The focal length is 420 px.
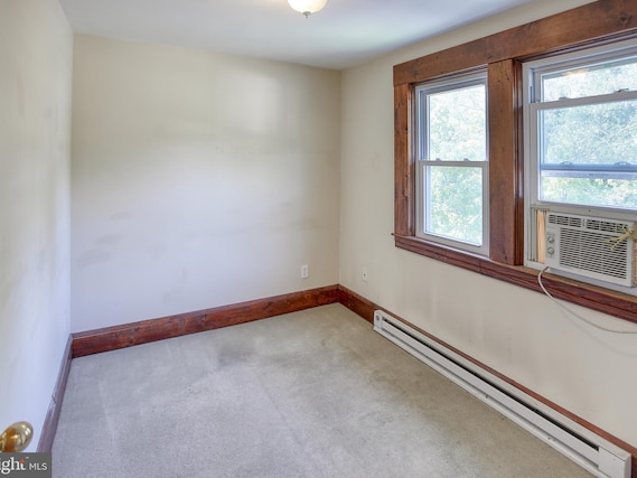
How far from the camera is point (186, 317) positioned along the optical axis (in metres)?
3.60

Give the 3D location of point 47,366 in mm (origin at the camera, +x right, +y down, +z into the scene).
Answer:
(-1419, 670, 2249)

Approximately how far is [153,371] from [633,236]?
9.83ft

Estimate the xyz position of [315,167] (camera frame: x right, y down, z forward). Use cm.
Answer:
(-3, -70, 411)

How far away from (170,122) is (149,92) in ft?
0.86

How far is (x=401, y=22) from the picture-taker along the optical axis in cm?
267

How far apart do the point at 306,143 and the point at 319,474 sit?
113 inches

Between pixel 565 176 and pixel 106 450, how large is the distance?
2.80 m

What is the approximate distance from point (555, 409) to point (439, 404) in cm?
63

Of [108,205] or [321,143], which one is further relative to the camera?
[321,143]

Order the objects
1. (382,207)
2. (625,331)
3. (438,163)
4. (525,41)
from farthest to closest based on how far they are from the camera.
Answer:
1. (382,207)
2. (438,163)
3. (525,41)
4. (625,331)

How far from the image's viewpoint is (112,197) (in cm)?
324

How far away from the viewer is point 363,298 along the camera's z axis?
397 cm

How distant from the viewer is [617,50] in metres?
1.93

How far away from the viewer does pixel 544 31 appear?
7.05 feet

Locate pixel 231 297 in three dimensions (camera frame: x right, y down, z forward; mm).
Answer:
(-786, 526, 3816)

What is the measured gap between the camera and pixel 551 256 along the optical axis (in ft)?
7.32

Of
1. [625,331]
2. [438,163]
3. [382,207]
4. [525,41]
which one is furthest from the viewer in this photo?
[382,207]

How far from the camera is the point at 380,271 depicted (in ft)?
12.3

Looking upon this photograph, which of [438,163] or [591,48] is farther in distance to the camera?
[438,163]

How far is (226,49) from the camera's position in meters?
3.40

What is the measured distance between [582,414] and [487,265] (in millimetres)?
931

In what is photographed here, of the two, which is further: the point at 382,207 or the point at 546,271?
the point at 382,207
